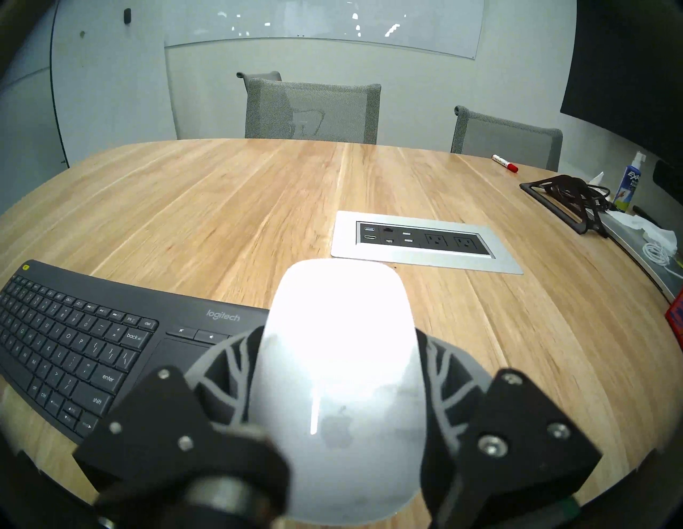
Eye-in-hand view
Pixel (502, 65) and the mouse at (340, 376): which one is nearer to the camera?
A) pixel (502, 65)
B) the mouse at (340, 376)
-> B
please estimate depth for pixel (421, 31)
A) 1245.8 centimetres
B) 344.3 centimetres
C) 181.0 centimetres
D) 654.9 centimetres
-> C
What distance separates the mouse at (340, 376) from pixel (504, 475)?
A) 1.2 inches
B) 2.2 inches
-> B
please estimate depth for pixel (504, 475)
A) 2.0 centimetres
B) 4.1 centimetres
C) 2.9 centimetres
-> B
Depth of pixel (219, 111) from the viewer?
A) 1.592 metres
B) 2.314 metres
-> B
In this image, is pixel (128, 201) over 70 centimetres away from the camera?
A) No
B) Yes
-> A
